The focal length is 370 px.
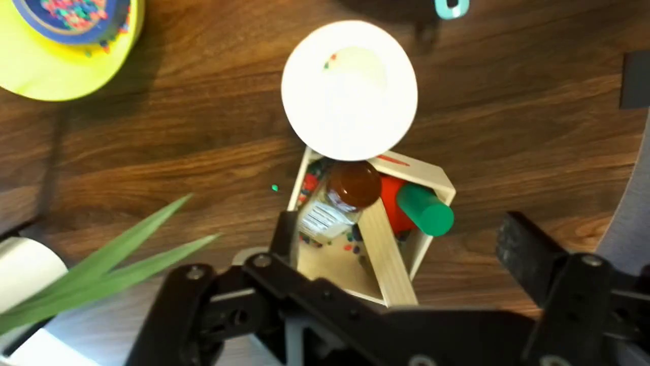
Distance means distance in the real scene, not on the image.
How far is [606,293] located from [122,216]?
1.470 feet

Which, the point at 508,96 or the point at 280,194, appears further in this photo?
the point at 280,194

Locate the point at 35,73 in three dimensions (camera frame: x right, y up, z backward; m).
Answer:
(-0.257, 0.098, -0.328)

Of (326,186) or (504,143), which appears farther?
(504,143)

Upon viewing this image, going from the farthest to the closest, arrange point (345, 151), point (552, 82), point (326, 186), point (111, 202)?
1. point (111, 202)
2. point (552, 82)
3. point (326, 186)
4. point (345, 151)

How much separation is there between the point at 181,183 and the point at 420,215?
256 millimetres

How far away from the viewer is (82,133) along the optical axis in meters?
0.392

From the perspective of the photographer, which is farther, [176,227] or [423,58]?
[176,227]

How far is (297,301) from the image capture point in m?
0.090

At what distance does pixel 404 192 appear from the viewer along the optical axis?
13.11 inches

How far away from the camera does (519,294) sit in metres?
0.413

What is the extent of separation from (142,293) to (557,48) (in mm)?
522

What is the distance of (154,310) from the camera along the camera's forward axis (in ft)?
0.302

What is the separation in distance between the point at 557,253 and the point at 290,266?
0.293 feet

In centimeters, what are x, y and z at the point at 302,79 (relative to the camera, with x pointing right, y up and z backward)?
(-1.6, 6.8, -24.2)

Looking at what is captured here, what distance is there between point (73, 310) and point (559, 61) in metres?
0.629

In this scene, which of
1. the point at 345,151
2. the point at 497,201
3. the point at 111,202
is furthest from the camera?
the point at 111,202

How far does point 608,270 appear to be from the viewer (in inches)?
4.38

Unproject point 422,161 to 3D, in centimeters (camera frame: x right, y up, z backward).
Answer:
(9.4, 2.2, -36.7)

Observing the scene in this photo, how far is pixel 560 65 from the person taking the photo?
0.328 metres

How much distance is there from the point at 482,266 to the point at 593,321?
34.5cm

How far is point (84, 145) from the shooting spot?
39.6cm

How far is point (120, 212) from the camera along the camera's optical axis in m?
0.423
